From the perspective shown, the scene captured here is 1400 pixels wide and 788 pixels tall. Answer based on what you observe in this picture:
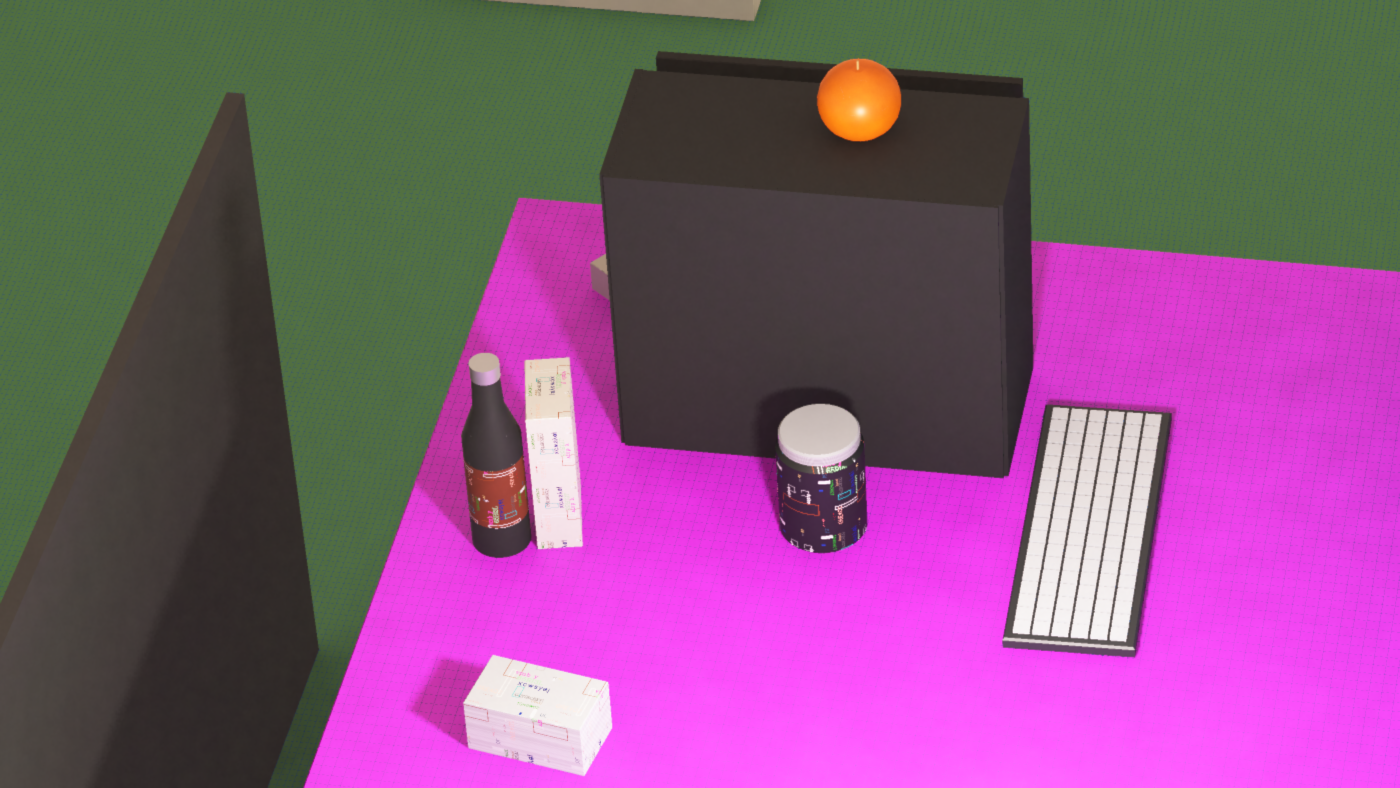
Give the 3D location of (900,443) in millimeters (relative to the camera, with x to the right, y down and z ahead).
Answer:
(203, 50, 5440)

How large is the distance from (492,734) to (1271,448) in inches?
34.64

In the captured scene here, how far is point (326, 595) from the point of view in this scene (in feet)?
21.14

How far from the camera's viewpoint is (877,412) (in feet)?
17.78

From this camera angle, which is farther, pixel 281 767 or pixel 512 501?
pixel 281 767

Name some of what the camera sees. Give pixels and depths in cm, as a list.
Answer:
- box [553, 453]: 531.7 cm

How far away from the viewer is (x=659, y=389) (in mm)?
5455

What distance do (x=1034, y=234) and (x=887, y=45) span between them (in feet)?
1.50

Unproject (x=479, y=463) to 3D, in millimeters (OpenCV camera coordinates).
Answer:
(-218, 69, 5314)

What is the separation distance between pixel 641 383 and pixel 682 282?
14.6cm

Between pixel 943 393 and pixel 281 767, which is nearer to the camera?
pixel 943 393

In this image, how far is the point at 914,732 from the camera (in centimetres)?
516.7

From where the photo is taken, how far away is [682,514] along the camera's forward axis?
17.806 ft

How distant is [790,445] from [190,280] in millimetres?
766

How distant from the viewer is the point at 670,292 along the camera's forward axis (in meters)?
5.37

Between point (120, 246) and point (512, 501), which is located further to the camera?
point (120, 246)

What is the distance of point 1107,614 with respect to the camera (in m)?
5.25

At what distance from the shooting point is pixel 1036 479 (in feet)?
17.78
